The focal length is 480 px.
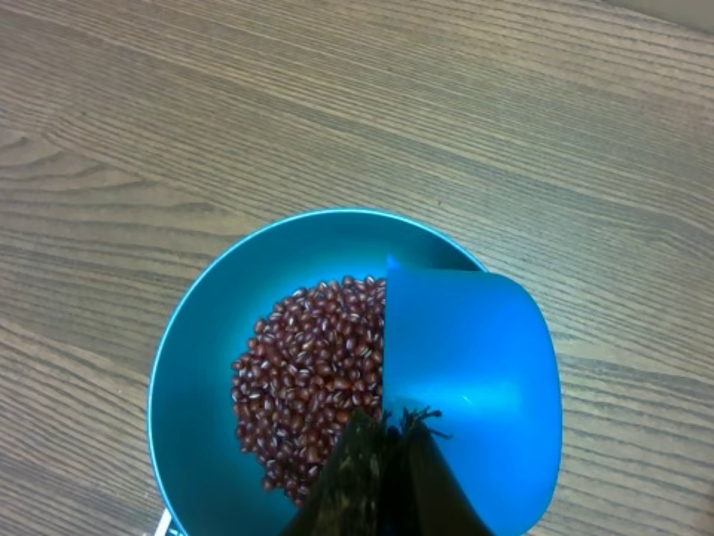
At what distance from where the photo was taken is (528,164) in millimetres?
327

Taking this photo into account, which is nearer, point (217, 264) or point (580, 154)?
point (217, 264)

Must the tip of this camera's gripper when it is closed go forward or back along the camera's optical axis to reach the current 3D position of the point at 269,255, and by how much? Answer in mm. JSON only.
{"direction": "forward", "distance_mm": 146}

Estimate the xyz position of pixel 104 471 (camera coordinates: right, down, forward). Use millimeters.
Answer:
(-153, 124, 308)

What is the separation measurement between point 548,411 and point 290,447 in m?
0.171

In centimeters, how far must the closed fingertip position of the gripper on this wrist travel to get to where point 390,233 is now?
14.6

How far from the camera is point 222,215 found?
1.108 ft

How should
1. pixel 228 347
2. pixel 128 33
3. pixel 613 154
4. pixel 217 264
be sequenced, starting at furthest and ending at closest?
pixel 128 33 > pixel 613 154 > pixel 228 347 > pixel 217 264

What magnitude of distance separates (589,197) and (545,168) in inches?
1.42

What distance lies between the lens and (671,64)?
0.335 metres

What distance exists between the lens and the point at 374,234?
237mm

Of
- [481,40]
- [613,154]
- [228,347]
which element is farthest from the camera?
[481,40]

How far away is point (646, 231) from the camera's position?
310 millimetres

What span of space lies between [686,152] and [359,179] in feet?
0.762

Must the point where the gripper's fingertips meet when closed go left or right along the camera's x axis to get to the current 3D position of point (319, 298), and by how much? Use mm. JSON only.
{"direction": "left", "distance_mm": 28}

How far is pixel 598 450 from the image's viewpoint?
0.285 meters

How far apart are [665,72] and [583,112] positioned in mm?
72

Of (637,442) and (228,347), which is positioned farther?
(637,442)

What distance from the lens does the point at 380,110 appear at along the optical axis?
13.60 inches

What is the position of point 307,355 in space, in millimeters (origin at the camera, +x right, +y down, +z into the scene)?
(-25, 45, 255)

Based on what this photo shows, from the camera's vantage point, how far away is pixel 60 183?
1.155 feet

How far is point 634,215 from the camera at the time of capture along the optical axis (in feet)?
1.029

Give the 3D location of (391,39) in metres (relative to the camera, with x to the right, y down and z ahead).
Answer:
(0.027, -0.171, 0.357)

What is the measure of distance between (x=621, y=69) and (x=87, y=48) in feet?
1.302

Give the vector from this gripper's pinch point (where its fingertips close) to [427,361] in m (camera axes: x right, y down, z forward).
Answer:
(0.008, -0.013, 0.014)

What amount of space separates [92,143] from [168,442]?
0.241 m

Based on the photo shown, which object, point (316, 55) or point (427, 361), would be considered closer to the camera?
point (427, 361)
